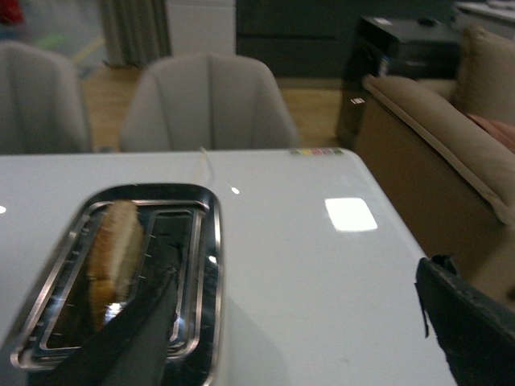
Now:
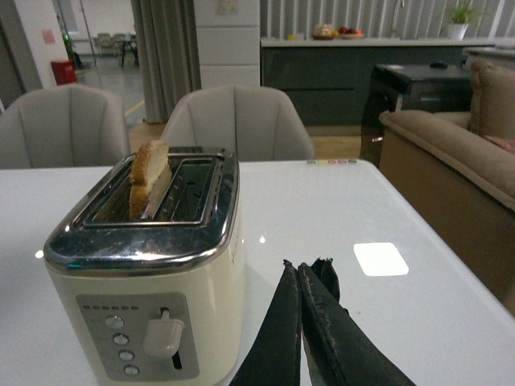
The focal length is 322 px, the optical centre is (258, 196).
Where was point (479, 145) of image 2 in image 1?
[463, 127]
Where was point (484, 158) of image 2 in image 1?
[466, 142]
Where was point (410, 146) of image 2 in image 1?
[393, 118]
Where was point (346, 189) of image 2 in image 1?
[331, 191]
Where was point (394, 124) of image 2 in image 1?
[378, 91]
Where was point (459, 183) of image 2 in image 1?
[439, 165]
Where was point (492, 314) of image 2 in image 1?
hidden
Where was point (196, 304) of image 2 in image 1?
out of view
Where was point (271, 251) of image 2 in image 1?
[254, 277]
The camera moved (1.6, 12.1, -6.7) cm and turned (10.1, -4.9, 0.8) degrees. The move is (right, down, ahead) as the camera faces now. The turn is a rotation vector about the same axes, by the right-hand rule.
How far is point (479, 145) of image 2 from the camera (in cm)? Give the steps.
Match in image 1: (463, 127)
Lens distortion: small
Without the rotation = (463, 127) rotated by (-10.1, 4.9, -0.8) degrees = (498, 179)
Parallax in y = 179 - 145 = 34 px
Pixels from centre = 179 - 196 = -17 px
Depth = (focal length * move down - pixels from centre * move ahead) / parallax = (322 * 12.1 - (-17) * (-6.7)) / 34 = (3896.2 - 113.9) / 34 = 3782.3 / 34 = 111.2 cm
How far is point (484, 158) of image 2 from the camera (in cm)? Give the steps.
Match in image 1: (466, 142)
Lens distortion: small
Without the rotation = (466, 142) rotated by (-10.1, 4.9, -0.8) degrees = (503, 195)
Parallax in y = 195 - 158 = 37 px
Pixels from centre = 195 - 196 = -1 px
Depth = (focal length * move down - pixels from centre * move ahead) / parallax = (322 * 12.1 - (-1) * (-6.7)) / 37 = (3896.2 - 6.7) / 37 = 3889.5 / 37 = 105.1 cm
